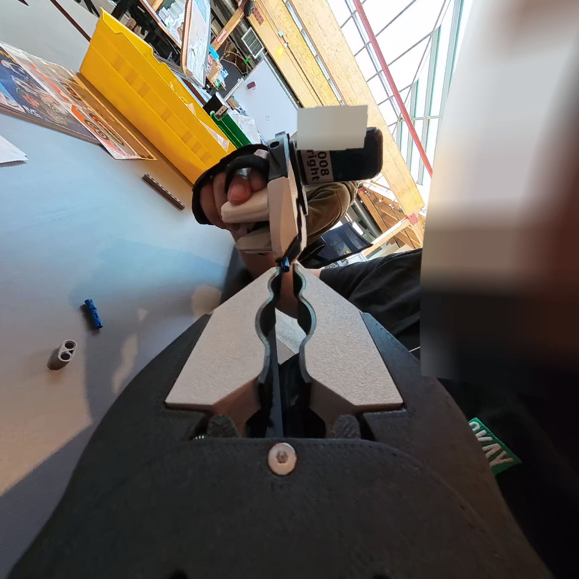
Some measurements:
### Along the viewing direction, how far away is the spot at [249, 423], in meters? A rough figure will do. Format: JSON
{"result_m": 0.21}

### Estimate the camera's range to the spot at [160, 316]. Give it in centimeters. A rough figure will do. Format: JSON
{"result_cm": 24}

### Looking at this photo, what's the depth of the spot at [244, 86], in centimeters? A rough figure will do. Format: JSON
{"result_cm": 316}

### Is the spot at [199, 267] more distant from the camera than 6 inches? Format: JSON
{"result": true}

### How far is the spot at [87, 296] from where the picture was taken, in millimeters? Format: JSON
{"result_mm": 191}

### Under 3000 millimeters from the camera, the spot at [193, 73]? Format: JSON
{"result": true}

